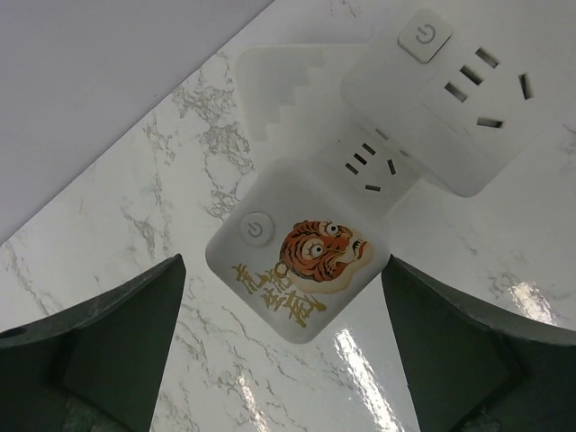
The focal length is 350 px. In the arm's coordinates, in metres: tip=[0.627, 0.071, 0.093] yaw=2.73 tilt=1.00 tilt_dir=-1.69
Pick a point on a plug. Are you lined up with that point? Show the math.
Plug: pixel (297, 261)
Where the gripper would land, going straight down: (281, 266)
Gap right in the picture ≈ 0.016 m
Gap up in the picture ≈ 0.004 m
Picture right, in the arm's axes = (cos(yaw), sin(yaw)) = (cos(2.73), sin(2.73)) = (-0.916, 0.400)
Picture up, in the arm's axes = (-sin(yaw), cos(yaw)) = (-0.400, -0.916)
Move = gap right · picture right + gap up · picture up = 0.016 · (-0.916, 0.400) + 0.004 · (-0.400, -0.916) = (-0.016, 0.003) m
New position = tip + move = (0.627, 0.071) + (-0.016, 0.003) = (0.611, 0.074) m
Distance to move = √((-0.016)² + 0.003²) = 0.016 m
Lined up (within 0.02 m)? 0.016 < 0.02, so yes
